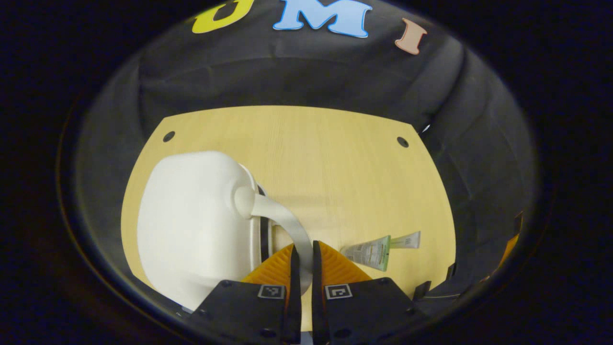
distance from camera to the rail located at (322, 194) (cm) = can't see any rail
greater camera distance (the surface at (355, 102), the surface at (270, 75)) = surface at (355, 102)
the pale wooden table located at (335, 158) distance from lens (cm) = 47.9
